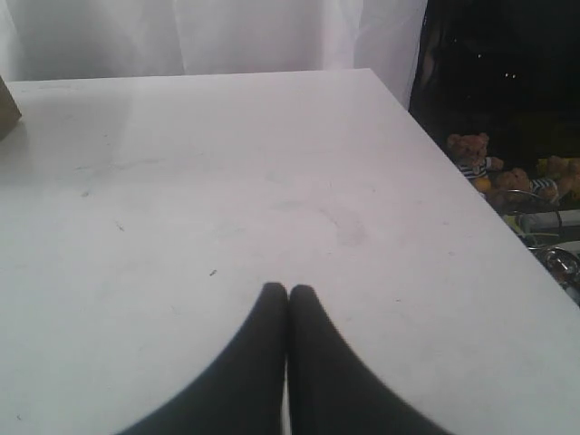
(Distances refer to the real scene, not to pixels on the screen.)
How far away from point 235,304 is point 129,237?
4.73 inches

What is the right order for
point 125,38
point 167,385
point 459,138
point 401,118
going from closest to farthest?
point 167,385 → point 401,118 → point 125,38 → point 459,138

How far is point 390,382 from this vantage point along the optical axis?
272 mm

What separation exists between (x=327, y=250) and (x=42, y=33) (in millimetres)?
610

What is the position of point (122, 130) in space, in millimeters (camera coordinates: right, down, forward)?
(-198, -81, 536)

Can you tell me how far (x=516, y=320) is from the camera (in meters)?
0.312

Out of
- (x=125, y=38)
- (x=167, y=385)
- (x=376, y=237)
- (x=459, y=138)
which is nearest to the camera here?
(x=167, y=385)

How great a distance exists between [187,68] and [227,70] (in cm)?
6.9

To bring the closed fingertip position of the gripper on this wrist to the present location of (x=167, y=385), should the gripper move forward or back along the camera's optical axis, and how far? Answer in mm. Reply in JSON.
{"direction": "forward", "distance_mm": 147}

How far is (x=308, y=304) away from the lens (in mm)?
105

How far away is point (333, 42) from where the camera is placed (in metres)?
0.782

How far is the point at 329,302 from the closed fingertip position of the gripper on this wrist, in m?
0.209

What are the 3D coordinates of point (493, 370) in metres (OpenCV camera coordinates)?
(0.127, 0.106, 0.279)

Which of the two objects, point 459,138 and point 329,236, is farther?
point 459,138

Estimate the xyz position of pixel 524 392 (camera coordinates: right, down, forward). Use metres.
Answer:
(0.139, 0.115, 0.267)

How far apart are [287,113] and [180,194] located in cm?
21.4

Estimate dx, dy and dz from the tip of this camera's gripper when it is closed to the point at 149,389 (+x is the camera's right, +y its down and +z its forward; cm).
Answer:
(-8.1, 8.0, 14.5)

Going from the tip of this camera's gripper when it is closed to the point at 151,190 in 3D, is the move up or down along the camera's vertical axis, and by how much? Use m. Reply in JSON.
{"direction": "up", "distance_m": 0.040}

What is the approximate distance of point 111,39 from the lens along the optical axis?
72.1cm

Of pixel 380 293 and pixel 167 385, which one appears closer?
pixel 167 385

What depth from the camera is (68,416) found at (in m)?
0.251

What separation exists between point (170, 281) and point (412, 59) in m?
0.639

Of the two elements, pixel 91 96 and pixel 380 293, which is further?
pixel 91 96

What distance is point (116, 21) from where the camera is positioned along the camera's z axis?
708 millimetres

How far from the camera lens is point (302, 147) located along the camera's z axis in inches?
20.17

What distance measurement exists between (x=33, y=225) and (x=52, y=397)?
0.581ft

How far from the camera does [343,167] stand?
476 millimetres
